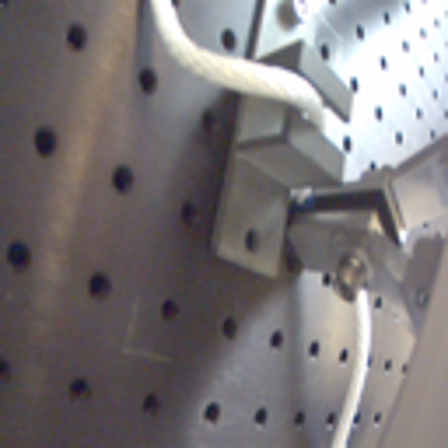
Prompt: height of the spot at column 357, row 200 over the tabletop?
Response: 3.3 cm

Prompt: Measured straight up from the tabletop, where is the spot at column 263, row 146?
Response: 1.7 cm

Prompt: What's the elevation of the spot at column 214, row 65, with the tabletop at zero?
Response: 2.5 cm

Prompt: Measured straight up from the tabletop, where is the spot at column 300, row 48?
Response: 2.7 cm

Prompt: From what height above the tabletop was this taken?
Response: 10.5 cm

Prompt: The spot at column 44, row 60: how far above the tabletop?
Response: 0.0 cm

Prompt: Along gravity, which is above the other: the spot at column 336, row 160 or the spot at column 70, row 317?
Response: the spot at column 336, row 160

